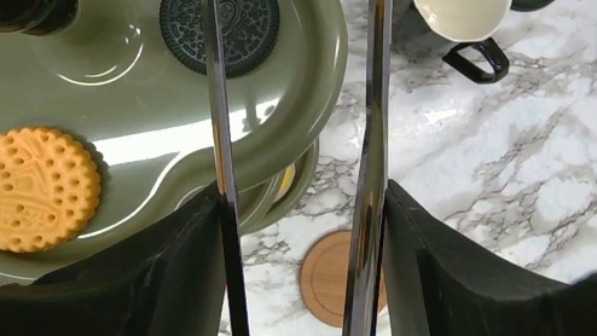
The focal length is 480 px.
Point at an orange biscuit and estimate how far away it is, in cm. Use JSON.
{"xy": [29, 187], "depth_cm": 17.4}
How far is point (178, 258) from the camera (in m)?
0.088
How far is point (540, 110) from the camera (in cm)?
49.6
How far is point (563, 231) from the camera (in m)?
0.490
